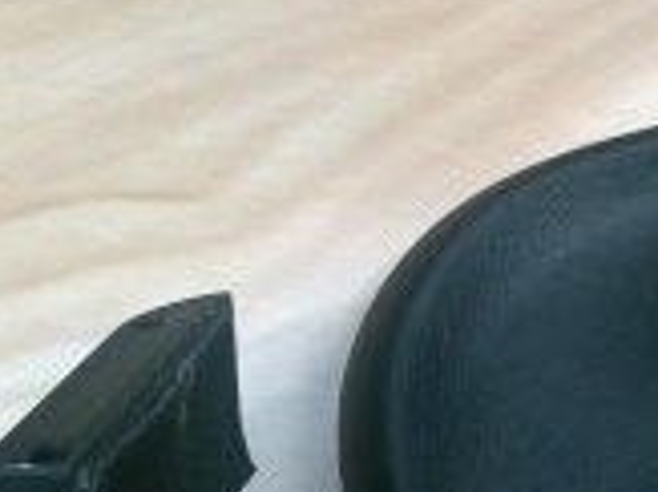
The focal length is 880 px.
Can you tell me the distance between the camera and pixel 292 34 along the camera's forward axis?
6.54 inches

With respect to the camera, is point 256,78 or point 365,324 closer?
point 365,324

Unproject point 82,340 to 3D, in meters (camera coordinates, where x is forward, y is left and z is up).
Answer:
(0.144, 0.038, -0.015)

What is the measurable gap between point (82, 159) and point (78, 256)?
19 mm

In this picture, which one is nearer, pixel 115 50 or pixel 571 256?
pixel 571 256

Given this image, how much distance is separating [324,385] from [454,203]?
3.6cm

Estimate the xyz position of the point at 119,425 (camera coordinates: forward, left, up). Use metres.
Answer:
(0.075, 0.017, -0.015)

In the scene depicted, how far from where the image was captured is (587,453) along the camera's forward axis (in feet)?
0.31

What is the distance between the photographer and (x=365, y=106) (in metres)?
0.15

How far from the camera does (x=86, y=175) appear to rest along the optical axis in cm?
16.0

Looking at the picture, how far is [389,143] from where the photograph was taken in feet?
0.49

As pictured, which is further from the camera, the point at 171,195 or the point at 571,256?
the point at 171,195

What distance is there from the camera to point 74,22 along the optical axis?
0.18 meters

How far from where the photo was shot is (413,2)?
6.48 inches

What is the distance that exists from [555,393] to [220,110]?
0.281 feet

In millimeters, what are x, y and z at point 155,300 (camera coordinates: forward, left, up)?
(144, 27, -9)

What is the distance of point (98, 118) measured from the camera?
0.17m

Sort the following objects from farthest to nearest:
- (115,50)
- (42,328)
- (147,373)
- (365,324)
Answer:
(115,50), (42,328), (365,324), (147,373)

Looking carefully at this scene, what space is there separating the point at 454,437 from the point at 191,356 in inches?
1.19

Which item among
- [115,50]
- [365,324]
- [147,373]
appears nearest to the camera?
[147,373]

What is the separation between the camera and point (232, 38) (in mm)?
169

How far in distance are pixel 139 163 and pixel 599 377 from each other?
9.1cm

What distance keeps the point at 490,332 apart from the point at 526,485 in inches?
0.76
